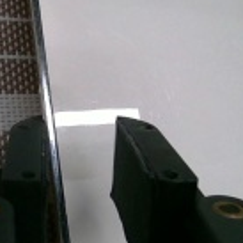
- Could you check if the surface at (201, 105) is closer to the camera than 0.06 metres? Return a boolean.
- false
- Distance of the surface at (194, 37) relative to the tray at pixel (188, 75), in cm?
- 2 centimetres or so.
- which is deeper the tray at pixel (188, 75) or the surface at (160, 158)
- Probably the tray at pixel (188, 75).
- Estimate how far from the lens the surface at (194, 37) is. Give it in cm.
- Somewhere near 16 centimetres.
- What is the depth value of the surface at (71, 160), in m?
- I'd say 0.11 metres.
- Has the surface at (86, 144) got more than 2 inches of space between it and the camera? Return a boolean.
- true
